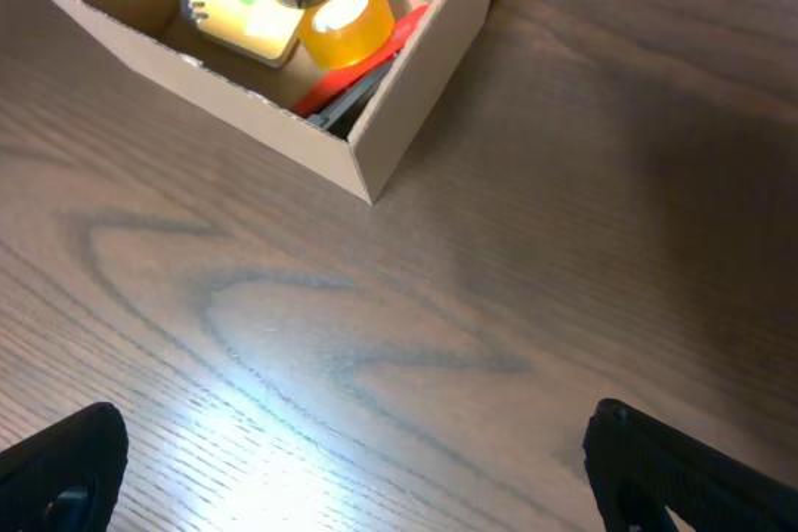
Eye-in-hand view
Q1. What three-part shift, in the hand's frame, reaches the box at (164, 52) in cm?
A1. 8.3 cm to the left / 6.9 cm up / 15.9 cm forward.

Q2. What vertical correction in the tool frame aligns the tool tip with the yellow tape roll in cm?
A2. 8.2 cm up.

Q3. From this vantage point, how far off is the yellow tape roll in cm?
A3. 25.7 cm.

